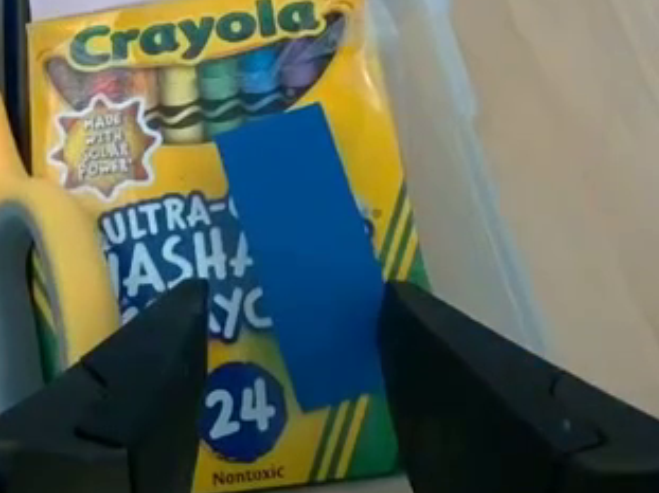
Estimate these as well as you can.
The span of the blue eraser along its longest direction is 4.8 centimeters.
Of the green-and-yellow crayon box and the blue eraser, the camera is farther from the green-and-yellow crayon box.
